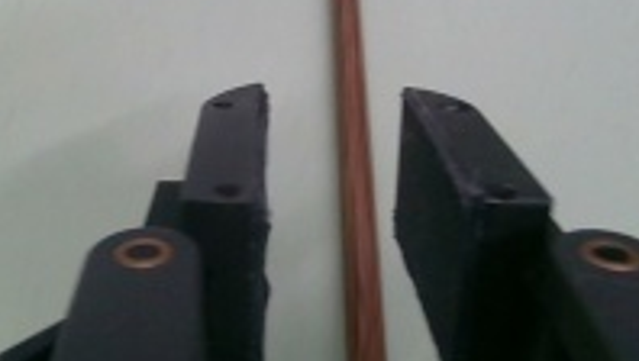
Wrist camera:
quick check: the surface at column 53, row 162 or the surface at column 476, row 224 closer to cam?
surface at column 476, row 224
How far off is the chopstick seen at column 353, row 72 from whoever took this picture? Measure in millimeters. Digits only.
183
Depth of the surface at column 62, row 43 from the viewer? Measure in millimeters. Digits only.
173
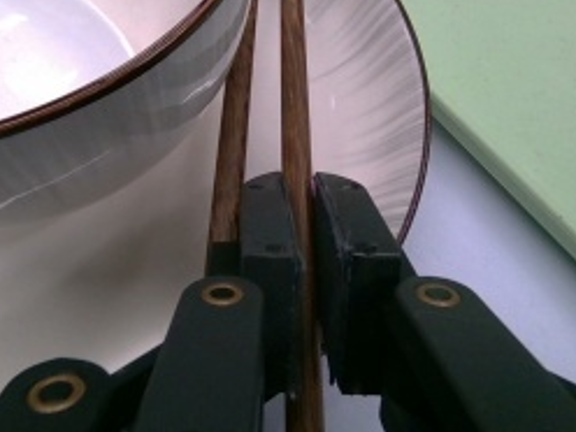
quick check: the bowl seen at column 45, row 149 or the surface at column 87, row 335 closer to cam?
bowl seen at column 45, row 149
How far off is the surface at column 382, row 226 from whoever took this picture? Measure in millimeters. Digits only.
86
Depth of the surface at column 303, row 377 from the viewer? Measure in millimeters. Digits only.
87
